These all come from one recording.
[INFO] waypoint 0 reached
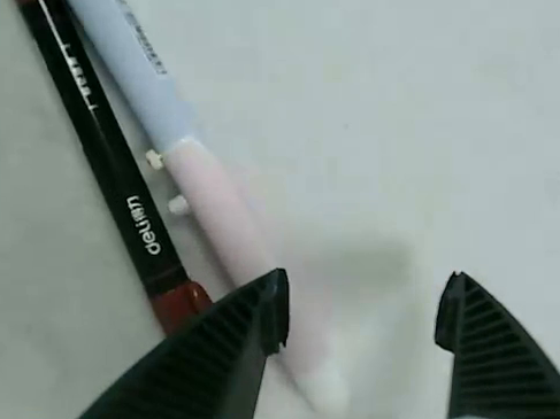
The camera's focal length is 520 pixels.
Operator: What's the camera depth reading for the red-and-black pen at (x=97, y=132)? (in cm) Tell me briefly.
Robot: Its depth is about 14.9 centimetres.
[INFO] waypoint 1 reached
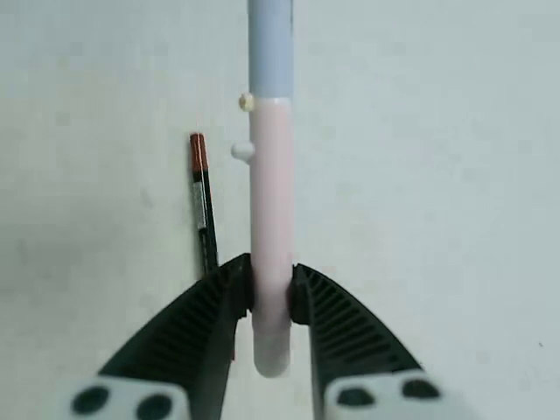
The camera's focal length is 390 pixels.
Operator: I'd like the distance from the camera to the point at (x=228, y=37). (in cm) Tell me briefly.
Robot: Roughly 27.0 centimetres.
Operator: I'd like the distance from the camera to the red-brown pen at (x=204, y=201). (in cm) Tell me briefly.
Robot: Roughly 24.2 centimetres from the viewpoint.
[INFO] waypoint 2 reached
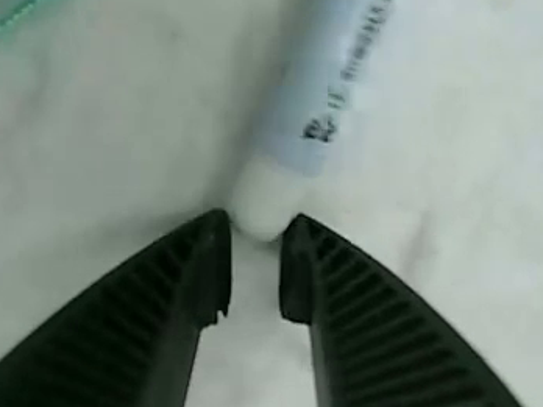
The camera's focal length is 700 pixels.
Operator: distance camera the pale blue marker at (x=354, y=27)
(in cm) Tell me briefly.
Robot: Estimated at 13.4 centimetres.
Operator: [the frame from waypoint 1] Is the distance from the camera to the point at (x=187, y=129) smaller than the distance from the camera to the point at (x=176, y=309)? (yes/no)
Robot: No
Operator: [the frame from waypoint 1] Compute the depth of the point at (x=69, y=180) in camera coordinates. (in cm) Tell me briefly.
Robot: 23.6 centimetres, roughly.
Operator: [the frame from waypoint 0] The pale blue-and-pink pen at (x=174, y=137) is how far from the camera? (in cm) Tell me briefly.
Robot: It's about 14.8 centimetres away.
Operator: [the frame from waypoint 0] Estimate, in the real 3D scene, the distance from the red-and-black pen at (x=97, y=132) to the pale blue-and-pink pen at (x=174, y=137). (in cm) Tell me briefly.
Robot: approx 2.1 centimetres
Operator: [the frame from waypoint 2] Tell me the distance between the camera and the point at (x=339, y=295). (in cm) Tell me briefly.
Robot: 11.2 centimetres from the camera.
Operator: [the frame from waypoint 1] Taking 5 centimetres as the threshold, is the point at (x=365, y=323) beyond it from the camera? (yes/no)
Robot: Yes
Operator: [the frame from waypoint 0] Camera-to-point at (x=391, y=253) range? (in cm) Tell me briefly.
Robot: 15.6 centimetres or so.
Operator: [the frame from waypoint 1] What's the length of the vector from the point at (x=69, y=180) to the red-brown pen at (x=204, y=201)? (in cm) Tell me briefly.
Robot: 8.0 centimetres or so.
